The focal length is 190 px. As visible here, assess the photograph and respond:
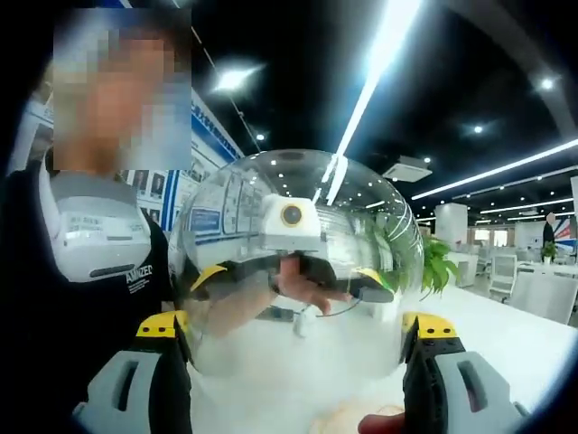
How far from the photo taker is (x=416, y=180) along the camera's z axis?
3.793 m

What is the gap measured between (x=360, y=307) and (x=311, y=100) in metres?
2.867

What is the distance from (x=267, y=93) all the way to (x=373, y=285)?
114.84 inches

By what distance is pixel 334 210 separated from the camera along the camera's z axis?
0.085m

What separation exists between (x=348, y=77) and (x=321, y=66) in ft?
1.147

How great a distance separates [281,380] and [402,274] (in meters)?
0.075

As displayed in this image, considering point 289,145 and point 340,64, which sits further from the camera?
point 289,145

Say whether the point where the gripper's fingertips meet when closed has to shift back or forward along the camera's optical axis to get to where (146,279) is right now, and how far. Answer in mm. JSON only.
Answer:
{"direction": "forward", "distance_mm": 188}

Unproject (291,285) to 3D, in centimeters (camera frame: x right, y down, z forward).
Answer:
(-0.2, 2.5, 7.4)

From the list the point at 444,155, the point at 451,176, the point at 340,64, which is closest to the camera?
the point at 340,64

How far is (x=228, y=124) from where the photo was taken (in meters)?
2.768

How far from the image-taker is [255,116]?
2.845 meters

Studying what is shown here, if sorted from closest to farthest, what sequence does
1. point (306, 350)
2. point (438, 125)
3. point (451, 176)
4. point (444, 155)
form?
point (306, 350) → point (438, 125) → point (444, 155) → point (451, 176)

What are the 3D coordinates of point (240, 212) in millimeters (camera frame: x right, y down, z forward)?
(-25, -5, 84)

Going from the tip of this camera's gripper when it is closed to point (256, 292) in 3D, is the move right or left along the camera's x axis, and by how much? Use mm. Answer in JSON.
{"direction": "left", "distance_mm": 28}

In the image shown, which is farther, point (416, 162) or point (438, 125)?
point (416, 162)

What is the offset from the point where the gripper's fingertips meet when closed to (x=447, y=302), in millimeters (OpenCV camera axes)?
(672, 307, 484)

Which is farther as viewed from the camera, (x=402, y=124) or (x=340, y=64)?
(x=402, y=124)

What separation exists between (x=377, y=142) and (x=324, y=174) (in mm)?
3587

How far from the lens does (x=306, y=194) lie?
0.284 feet

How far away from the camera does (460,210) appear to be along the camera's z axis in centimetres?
387.7

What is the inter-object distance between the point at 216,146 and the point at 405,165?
351.0cm

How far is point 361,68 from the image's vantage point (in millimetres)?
1541

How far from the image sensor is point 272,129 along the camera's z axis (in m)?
3.240

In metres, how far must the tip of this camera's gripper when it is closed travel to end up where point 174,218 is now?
2.147

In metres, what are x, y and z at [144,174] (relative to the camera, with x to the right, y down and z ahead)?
(-1.342, -0.429, 1.255)

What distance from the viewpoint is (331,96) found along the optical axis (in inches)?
84.71
